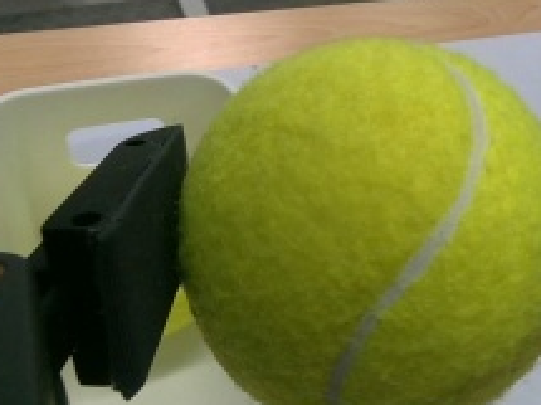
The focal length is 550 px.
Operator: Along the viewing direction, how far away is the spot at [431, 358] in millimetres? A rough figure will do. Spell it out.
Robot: seventy-five millimetres
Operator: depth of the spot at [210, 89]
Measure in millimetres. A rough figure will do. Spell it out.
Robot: two hundred thirty-nine millimetres
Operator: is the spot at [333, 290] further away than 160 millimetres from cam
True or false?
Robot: false
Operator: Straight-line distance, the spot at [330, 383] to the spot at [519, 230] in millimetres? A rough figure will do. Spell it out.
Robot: thirty-six millimetres
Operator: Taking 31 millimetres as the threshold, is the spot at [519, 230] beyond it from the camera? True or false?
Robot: true
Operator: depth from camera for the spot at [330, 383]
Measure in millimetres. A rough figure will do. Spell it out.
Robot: eighty millimetres
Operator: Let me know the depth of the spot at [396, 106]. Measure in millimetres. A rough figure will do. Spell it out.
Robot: seventy-eight millimetres
